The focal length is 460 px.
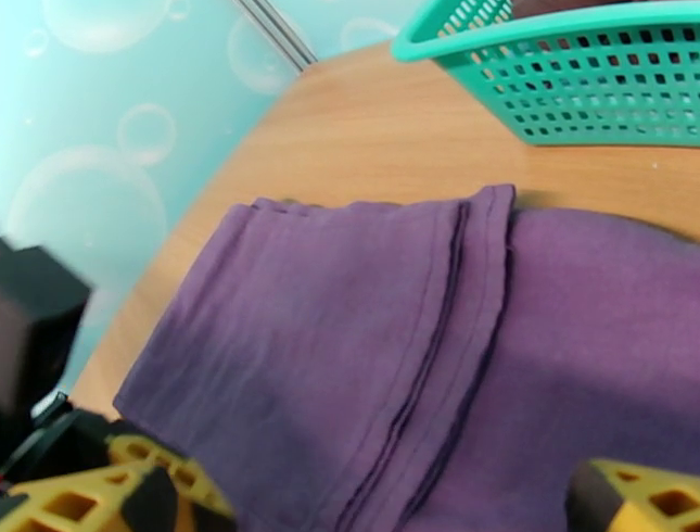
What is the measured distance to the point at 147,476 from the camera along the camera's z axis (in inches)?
3.17

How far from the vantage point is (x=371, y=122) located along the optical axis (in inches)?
17.25

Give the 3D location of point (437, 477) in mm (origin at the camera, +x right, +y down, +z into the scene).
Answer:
(37, 92, 180)

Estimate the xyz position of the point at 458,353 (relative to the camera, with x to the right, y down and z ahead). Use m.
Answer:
(0.051, 0.041, 0.210)

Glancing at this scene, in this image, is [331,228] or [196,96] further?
[196,96]

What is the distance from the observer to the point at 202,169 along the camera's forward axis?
0.73 m

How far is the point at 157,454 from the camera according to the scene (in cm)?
18.3

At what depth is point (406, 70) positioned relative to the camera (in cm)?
47.2

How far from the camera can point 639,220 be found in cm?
19.3

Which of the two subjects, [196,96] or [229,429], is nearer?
[229,429]

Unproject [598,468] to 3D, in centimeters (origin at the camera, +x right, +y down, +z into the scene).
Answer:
(5.3, 4.3, 7.9)

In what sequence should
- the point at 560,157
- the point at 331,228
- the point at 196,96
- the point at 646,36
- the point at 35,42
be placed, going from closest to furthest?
the point at 646,36, the point at 560,157, the point at 331,228, the point at 35,42, the point at 196,96

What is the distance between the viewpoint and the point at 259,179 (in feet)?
1.72

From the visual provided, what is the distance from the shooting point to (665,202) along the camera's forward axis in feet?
0.62

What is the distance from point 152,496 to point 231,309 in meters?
0.29

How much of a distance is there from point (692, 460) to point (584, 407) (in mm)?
54

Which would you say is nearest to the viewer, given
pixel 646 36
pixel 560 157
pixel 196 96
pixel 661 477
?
pixel 661 477

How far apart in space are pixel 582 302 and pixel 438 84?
0.29m

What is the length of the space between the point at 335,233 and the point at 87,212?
0.51 metres

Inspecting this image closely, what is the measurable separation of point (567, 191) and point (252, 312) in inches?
9.38

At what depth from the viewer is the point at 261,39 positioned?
2.424 ft

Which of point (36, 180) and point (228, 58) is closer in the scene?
point (36, 180)

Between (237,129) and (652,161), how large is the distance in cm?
68.3
